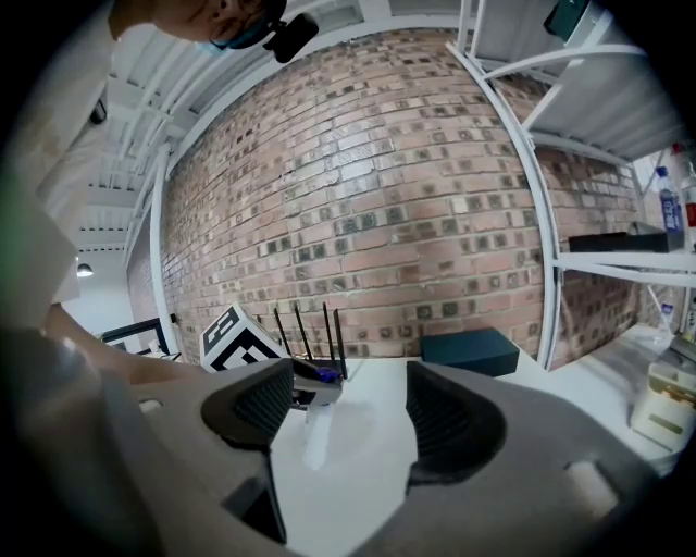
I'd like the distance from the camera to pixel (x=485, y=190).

376 mm.

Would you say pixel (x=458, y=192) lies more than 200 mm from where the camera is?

Yes.

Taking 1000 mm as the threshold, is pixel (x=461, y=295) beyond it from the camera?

No.

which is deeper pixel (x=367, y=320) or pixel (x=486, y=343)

Pixel (x=367, y=320).

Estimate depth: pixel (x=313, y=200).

538 mm.

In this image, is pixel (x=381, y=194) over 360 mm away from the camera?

Yes.

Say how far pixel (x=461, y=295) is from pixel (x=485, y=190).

328 mm.

